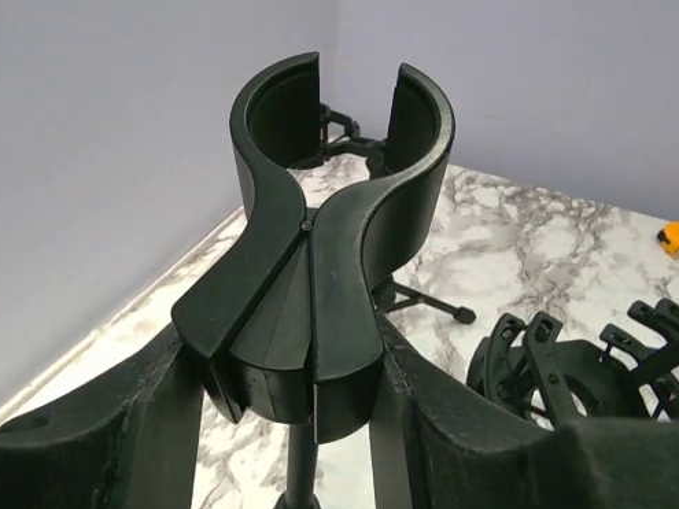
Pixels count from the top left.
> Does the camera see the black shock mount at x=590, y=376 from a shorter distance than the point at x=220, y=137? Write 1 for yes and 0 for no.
1
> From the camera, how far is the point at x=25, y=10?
35.6 cm
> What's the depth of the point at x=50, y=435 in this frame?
6.6 cm
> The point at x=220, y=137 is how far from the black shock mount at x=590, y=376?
49.3 cm
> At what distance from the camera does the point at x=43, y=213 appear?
41.9 cm
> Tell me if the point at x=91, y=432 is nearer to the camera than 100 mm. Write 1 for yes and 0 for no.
1
